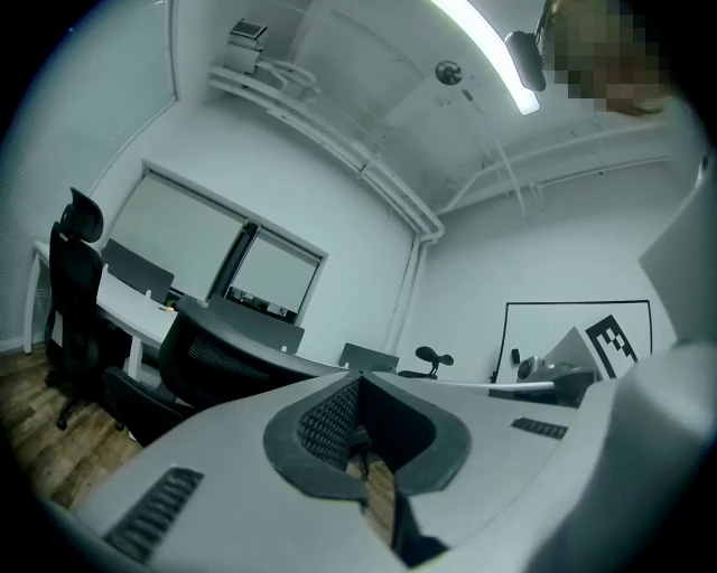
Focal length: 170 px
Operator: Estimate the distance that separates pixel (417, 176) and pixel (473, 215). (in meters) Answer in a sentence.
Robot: It's about 0.99 meters.
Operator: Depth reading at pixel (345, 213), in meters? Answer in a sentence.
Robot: It's 1.75 meters away.
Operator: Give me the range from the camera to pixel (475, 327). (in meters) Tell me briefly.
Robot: Roughly 1.52 meters.
